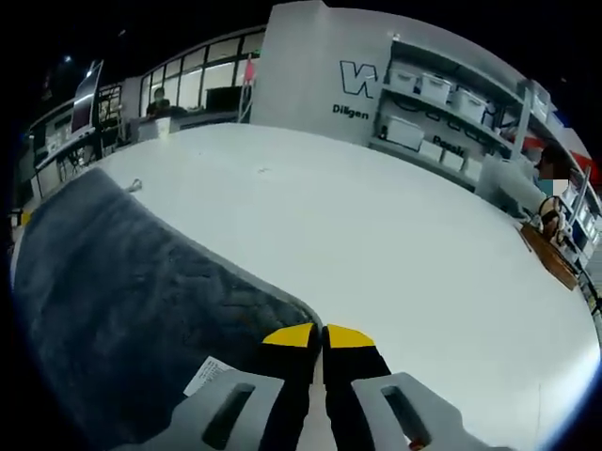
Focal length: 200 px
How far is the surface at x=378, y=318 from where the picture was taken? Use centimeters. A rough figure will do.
13 centimetres
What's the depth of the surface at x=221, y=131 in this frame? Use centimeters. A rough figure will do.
69 centimetres
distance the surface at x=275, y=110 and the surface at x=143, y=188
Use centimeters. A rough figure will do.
259 centimetres
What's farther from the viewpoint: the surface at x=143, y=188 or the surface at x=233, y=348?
the surface at x=143, y=188
